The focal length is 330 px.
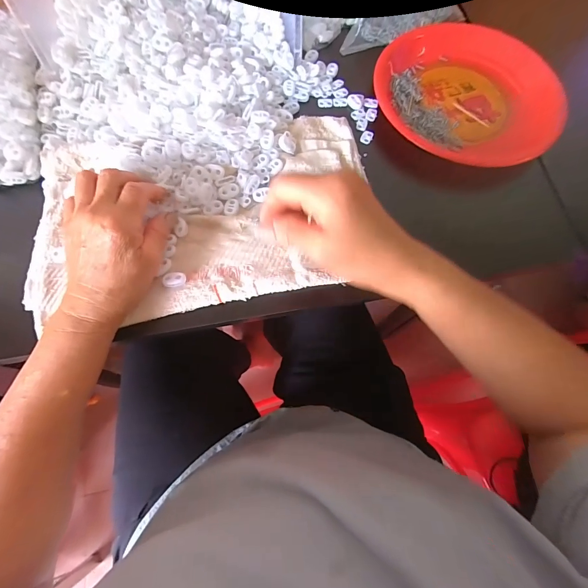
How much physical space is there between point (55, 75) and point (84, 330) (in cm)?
32.3

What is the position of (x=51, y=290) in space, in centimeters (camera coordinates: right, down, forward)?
(-23.0, -0.3, 31.4)

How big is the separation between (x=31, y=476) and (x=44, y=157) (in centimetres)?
30.2

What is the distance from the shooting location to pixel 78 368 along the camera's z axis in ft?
0.869

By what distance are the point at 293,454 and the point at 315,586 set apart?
12.9 cm

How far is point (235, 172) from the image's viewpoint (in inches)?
13.99

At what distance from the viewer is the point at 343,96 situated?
1.379 feet

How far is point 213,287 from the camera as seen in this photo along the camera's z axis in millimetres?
318

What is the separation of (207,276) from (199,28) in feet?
1.082

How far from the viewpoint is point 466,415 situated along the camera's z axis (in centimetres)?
56.7

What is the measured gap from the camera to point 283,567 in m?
0.194

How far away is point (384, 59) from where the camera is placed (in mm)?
411

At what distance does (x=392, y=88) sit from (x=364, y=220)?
300mm

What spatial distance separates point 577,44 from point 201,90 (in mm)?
637

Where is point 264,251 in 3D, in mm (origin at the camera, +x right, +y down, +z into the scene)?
(-31, -43, 338)

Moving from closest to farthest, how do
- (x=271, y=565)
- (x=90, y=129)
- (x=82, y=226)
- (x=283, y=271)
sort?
1. (x=271, y=565)
2. (x=82, y=226)
3. (x=283, y=271)
4. (x=90, y=129)

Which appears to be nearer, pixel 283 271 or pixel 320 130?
pixel 283 271

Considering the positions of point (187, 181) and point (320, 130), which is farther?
point (320, 130)

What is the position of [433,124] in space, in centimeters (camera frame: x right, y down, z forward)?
(17.1, -20.8, 40.4)

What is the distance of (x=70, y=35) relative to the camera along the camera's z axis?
0.392 meters

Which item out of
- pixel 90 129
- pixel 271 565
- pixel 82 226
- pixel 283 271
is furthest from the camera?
pixel 90 129

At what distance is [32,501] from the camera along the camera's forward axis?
24.3 centimetres

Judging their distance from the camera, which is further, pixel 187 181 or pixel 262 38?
pixel 262 38
